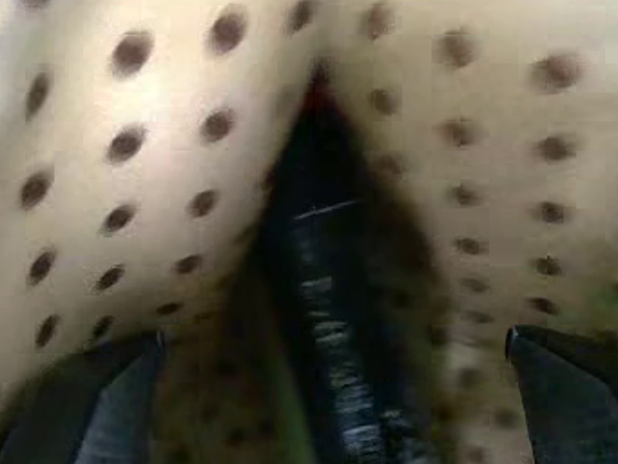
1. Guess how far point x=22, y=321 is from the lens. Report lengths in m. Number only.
0.074
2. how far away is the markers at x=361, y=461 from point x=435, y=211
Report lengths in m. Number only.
0.040
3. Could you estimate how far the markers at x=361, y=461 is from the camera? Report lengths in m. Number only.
0.108
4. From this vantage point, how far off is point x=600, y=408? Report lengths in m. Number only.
0.076
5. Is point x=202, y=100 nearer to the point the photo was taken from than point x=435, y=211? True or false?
True.
